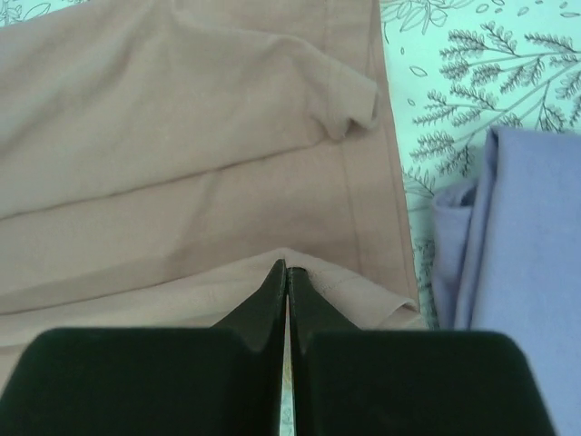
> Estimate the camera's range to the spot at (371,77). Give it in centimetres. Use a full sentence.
The estimated depth of the spot at (371,77) from the camera is 20.4 cm.
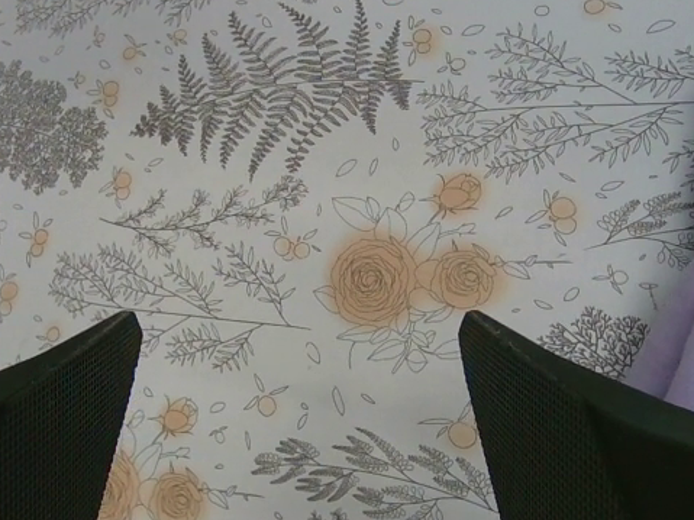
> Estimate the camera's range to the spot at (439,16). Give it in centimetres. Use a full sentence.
The estimated depth of the spot at (439,16) from the camera is 28.3 cm.
